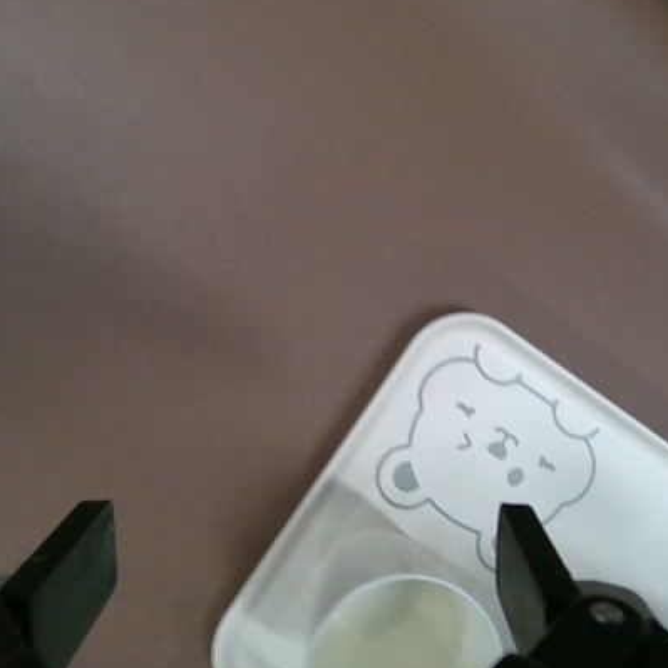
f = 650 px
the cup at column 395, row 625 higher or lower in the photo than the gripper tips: lower
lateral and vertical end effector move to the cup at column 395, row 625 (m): right: 0.034; down: 0.112
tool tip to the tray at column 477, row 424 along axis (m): 0.158
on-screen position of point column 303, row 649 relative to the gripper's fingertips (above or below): below
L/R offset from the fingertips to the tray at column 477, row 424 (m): right: 0.075
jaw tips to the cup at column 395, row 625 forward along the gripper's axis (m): 0.140
